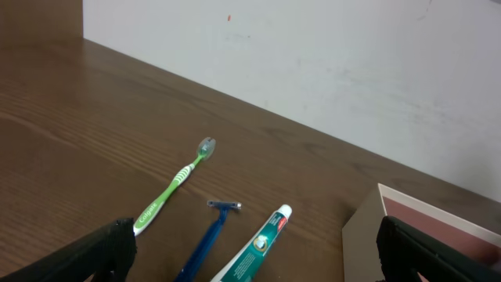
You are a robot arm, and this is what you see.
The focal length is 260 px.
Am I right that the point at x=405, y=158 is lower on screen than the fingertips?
no
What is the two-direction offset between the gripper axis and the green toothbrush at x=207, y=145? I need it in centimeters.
6.9 to the left, then 10.8 down
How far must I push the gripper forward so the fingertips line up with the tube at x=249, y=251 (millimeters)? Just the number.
118
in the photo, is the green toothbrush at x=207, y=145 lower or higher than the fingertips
higher
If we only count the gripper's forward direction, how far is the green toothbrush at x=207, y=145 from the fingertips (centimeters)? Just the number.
28.4
